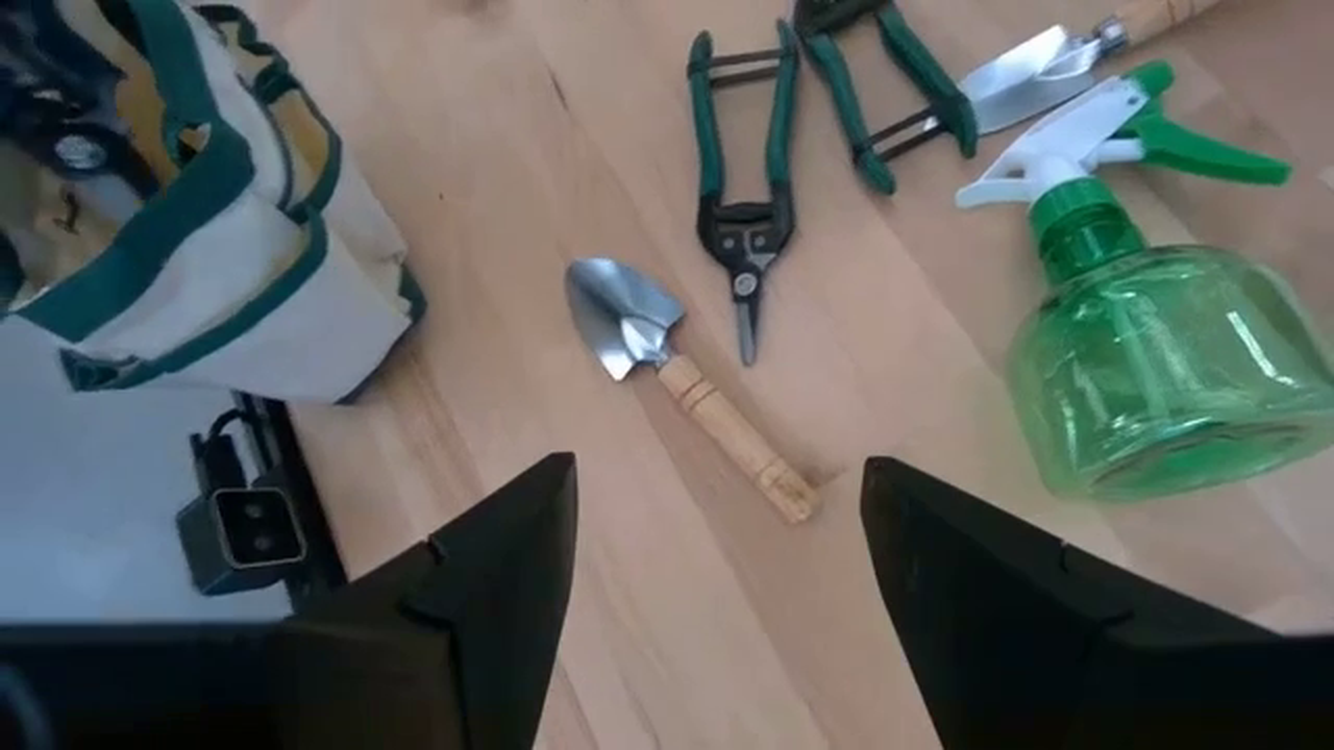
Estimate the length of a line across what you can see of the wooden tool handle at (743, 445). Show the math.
Real size: about 9.2 cm
Edges: (667, 365), (809, 514)
Size in the image = sqrt((809 - 667)^2 + (514 - 365)^2) = 206 px
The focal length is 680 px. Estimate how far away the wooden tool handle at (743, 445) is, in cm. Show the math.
Distance = focal length * real size / size in the image = 680 * 9.2 / 206 = 30.4 cm
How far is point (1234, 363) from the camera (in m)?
0.199
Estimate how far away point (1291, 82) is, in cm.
27.2
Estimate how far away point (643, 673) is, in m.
0.306
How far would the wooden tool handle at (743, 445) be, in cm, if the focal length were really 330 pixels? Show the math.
Distance = focal length * real size / size in the image = 330 * 9.2 / 206 = 14.7 cm
